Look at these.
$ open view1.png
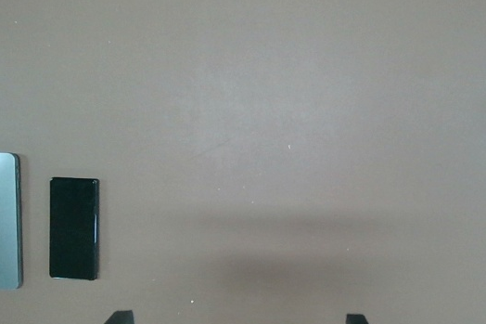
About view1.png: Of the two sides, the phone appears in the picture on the left.
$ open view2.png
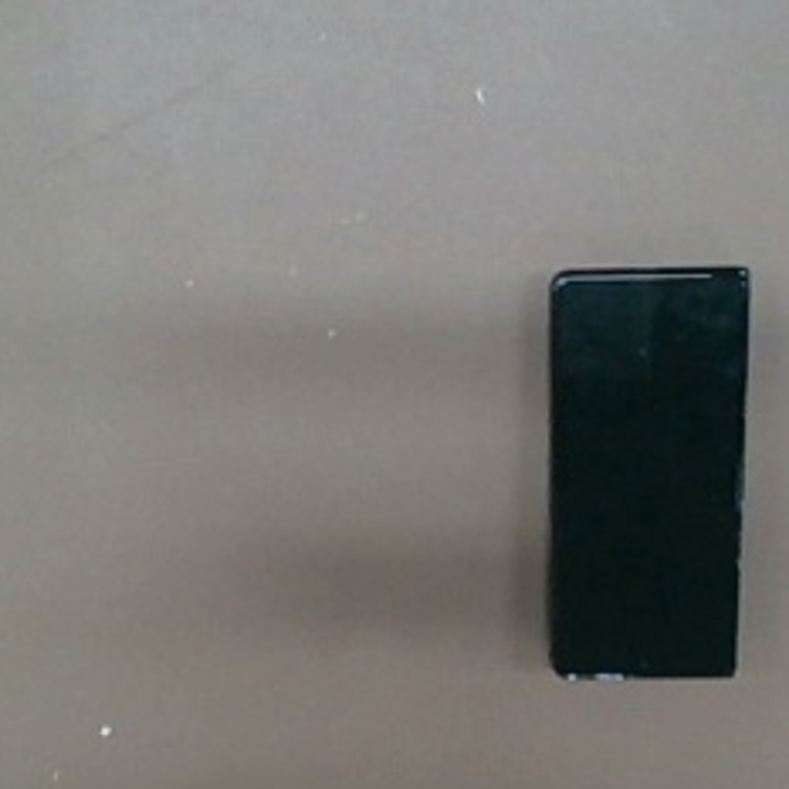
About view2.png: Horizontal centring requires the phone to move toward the left.
